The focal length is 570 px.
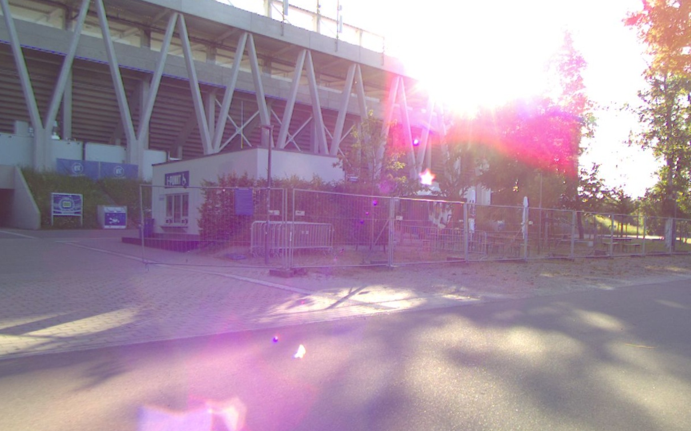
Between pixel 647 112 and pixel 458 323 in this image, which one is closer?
pixel 458 323

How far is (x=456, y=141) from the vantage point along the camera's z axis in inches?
1796

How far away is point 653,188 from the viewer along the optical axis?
135 feet

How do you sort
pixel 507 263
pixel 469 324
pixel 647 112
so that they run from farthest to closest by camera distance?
pixel 647 112 → pixel 507 263 → pixel 469 324

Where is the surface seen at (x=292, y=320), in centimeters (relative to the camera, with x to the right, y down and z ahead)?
(-72, 136, 757)

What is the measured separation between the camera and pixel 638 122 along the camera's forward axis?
143 feet

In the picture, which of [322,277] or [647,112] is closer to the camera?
[322,277]

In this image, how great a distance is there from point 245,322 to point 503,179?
39.1m

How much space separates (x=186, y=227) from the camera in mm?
26125

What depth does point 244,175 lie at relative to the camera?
2242 centimetres

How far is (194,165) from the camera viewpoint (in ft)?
84.2

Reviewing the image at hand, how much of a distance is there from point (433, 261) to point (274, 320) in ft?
38.2

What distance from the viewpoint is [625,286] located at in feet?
43.6

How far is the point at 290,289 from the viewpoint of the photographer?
34.8ft

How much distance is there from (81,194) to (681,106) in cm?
4439

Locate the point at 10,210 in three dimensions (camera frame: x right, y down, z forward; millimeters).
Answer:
(-25157, -314, 42562)

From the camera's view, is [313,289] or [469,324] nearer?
[469,324]

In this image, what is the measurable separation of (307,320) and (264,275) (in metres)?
5.33

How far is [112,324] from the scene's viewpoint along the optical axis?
6.95 meters

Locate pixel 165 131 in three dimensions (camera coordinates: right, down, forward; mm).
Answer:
(-22965, -10286, 72851)

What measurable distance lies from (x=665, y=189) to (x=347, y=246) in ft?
96.1

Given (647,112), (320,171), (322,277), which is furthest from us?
(647,112)

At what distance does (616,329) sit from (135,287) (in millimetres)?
7890
